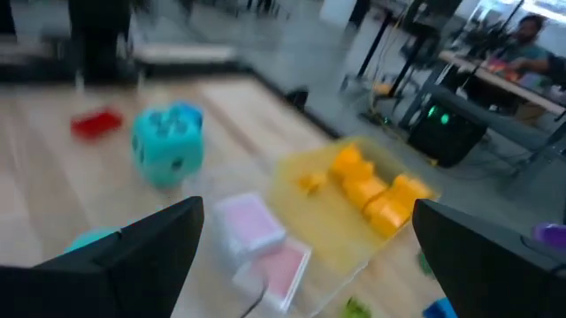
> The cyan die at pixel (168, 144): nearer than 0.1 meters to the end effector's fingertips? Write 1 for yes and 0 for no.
0
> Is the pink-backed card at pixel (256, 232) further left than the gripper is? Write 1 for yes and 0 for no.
1
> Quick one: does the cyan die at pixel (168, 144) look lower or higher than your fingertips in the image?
Higher.
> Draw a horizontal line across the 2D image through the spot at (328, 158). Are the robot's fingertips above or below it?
Below.
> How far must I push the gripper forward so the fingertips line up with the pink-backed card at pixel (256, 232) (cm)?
19.8 centimeters forward.
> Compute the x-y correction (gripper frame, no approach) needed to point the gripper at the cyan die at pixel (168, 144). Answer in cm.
15.9 centimeters left, 5.5 centimeters down.
